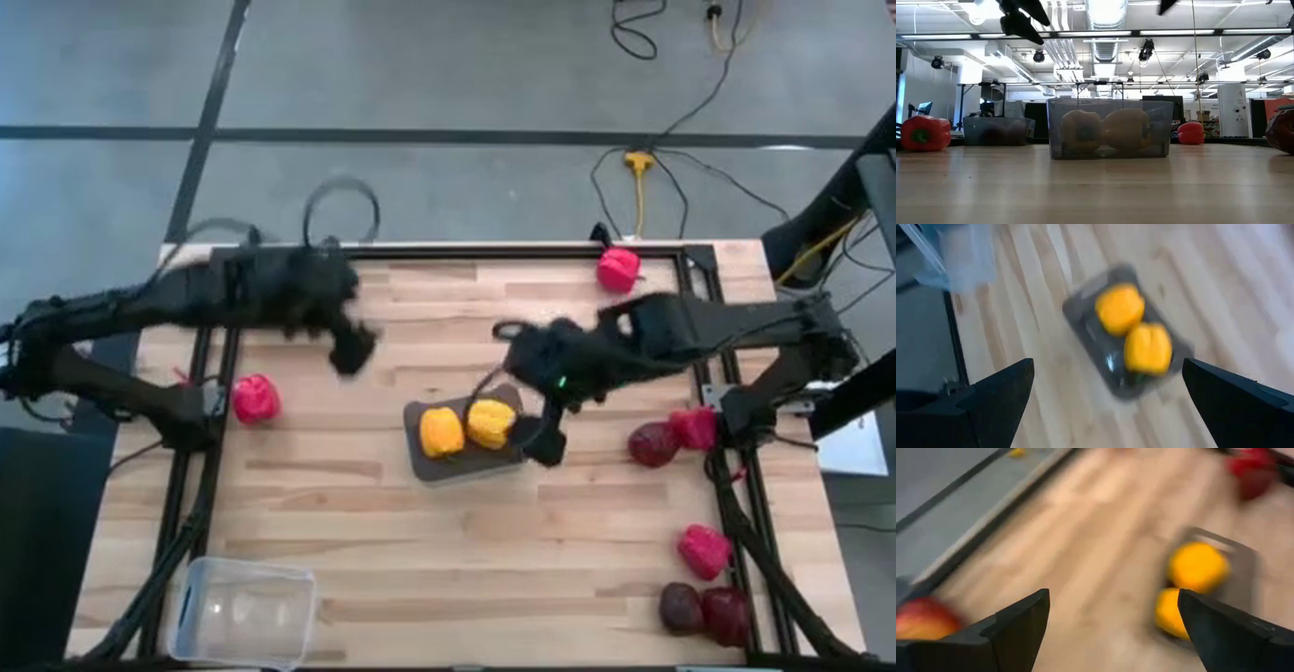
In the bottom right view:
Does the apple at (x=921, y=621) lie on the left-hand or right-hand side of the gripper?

left

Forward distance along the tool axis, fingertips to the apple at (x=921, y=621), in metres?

0.121 m

